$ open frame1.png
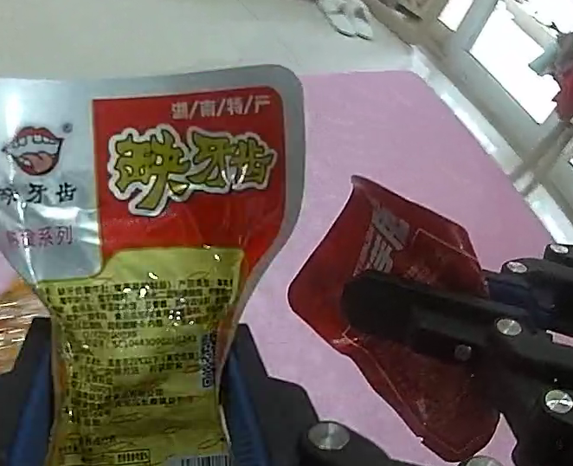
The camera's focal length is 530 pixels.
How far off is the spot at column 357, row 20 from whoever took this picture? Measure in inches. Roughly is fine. roughly 73 in
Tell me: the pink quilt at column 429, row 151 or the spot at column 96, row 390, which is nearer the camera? the spot at column 96, row 390
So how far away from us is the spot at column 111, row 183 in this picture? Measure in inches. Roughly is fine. roughly 4 in
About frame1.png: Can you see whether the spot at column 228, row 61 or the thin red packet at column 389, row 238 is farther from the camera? the spot at column 228, row 61
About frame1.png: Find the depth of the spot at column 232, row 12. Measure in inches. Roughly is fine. roughly 63 in
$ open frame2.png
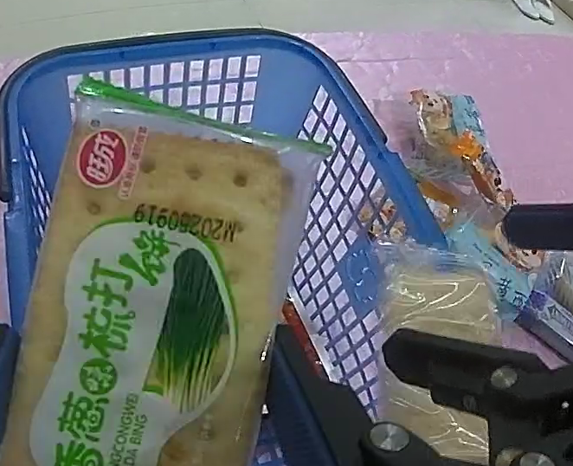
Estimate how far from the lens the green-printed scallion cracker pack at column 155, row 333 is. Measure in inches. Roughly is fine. roughly 4 in
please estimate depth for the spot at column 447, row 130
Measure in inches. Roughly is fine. roughly 17 in
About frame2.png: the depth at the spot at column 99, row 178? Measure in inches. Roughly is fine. roughly 4 in
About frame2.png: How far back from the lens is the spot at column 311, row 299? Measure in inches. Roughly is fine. roughly 12 in
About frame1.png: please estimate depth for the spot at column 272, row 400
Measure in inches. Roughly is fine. roughly 4 in
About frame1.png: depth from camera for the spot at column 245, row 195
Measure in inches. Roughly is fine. roughly 5 in
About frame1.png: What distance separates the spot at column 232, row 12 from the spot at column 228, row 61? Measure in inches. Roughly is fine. roughly 12 in
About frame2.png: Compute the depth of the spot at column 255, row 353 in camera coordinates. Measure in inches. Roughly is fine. roughly 4 in
